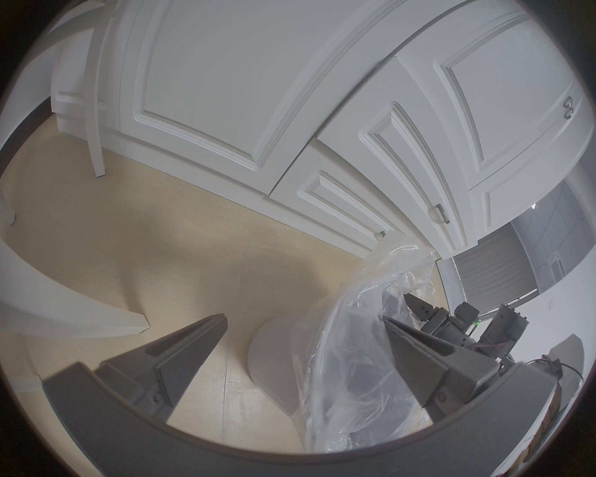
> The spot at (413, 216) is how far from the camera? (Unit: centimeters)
Roughly 38.0 centimeters
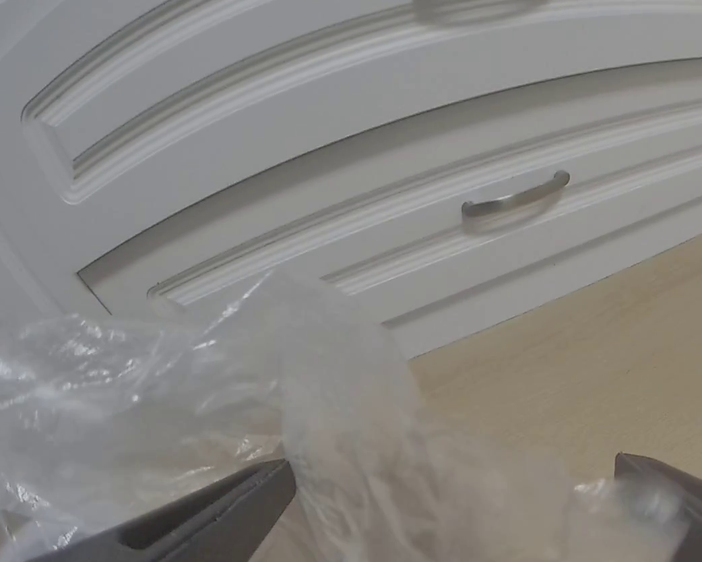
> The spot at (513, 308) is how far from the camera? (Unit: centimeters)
Roughly 37.4 centimeters
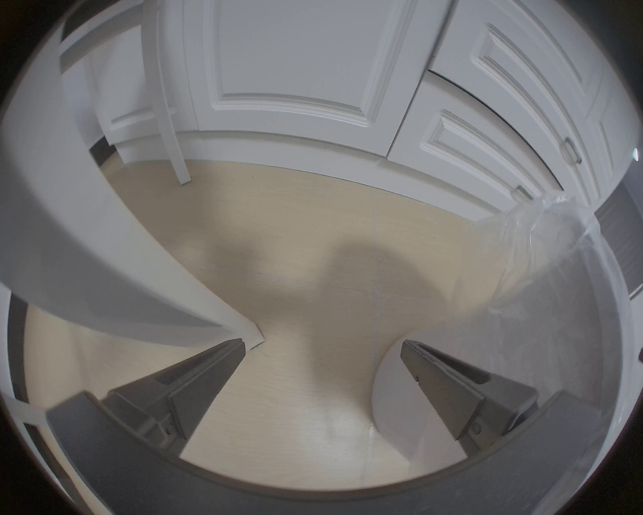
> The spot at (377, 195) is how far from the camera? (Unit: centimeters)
Roughly 37.5 centimeters
